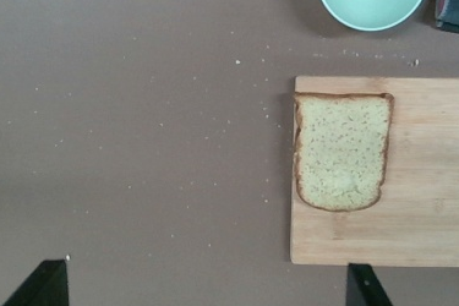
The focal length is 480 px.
Prompt: In the picture, does the path from the cutting board seen at [429, 219] to the bread slice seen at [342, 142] go down or up?
Response: up

Prompt: Locate the bread slice first; is the cutting board seen at [429, 219] on its left or right side in the image?
Response: right

Prompt: If the gripper fingers can only open to 50 mm, is the bread slice too wide to fit between them?
Response: Yes

